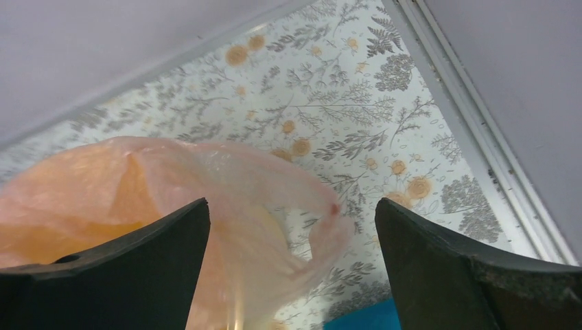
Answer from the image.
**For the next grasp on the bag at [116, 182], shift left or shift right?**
left

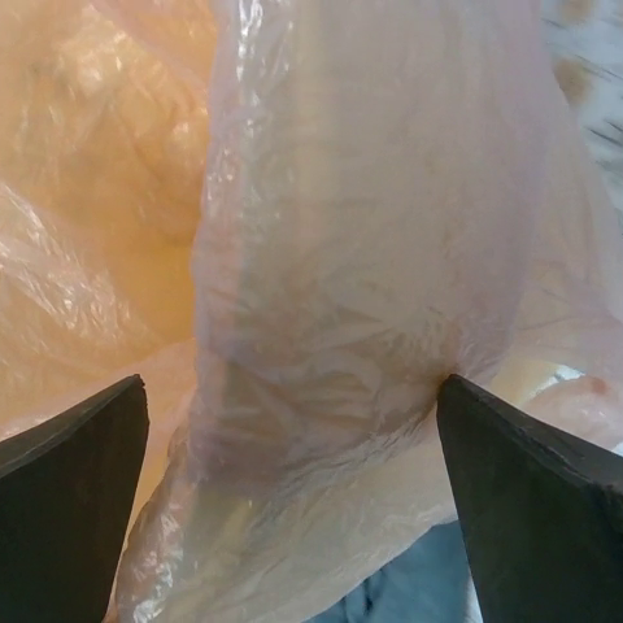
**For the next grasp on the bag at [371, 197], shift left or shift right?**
right

